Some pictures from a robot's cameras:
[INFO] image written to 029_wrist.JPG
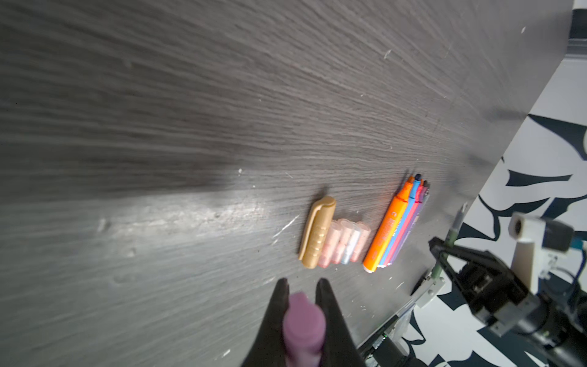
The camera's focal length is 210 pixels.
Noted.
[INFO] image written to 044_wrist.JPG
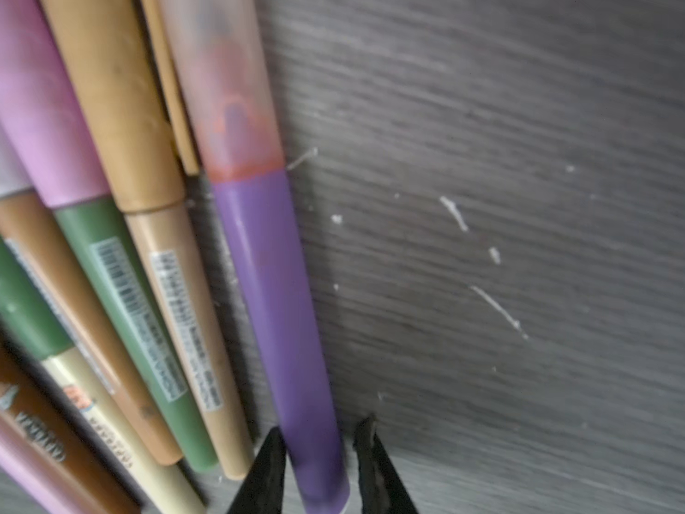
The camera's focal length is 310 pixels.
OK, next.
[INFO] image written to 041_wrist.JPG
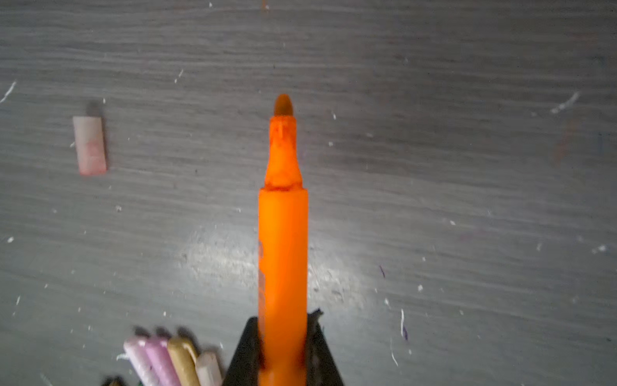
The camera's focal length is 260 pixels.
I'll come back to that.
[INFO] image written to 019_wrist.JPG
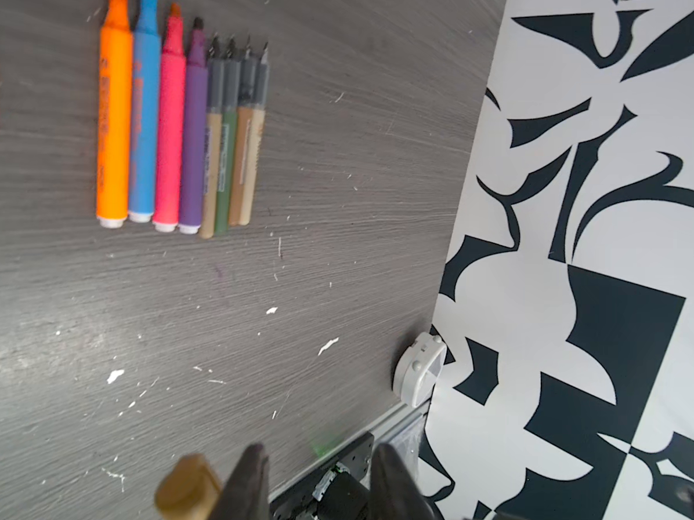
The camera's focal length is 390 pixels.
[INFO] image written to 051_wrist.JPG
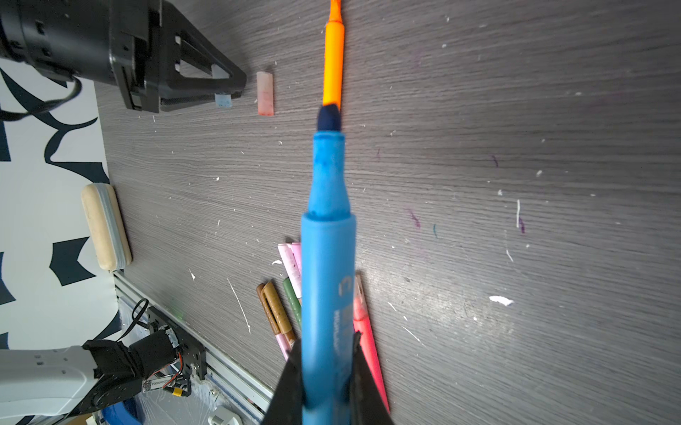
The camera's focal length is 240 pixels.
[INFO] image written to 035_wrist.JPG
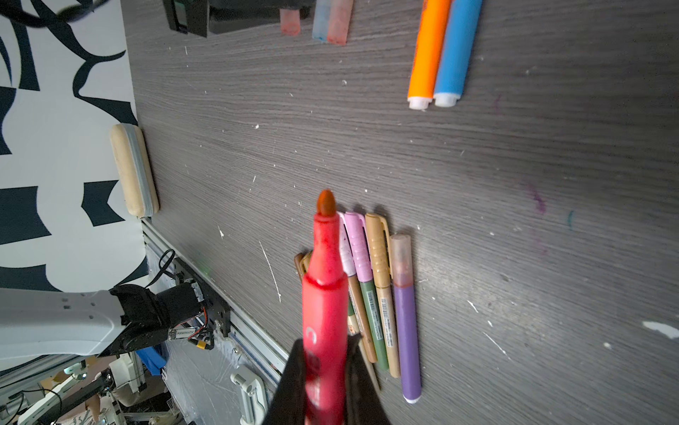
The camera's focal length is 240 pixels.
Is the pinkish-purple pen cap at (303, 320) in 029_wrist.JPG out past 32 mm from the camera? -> Yep.
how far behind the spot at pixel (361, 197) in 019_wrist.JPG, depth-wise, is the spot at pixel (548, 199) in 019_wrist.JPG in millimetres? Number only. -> 203
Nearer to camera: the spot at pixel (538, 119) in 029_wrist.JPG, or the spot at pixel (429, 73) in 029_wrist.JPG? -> spot at pixel (429, 73) in 029_wrist.JPG
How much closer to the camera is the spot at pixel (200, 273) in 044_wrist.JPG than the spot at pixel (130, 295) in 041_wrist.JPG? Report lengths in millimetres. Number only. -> 130
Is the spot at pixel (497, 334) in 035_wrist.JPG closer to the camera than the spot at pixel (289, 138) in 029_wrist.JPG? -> Nope.
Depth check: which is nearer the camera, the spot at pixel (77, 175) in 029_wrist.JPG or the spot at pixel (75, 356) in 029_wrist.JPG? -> spot at pixel (77, 175) in 029_wrist.JPG
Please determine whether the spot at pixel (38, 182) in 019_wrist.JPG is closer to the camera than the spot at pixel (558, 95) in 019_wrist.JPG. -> Yep.
